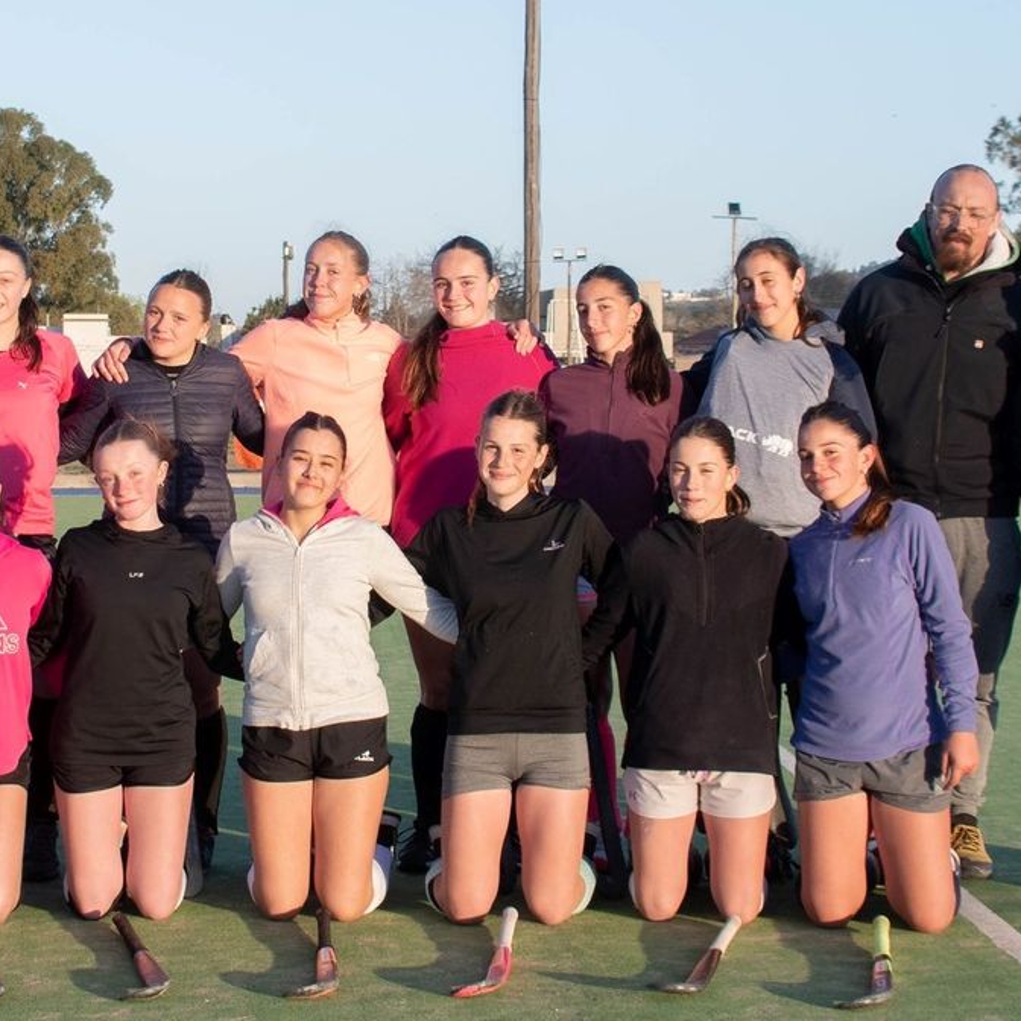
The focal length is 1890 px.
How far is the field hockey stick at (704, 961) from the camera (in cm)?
459.0
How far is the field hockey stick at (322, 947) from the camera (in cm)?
460.9
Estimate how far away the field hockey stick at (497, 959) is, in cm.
466.0
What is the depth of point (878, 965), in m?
4.58
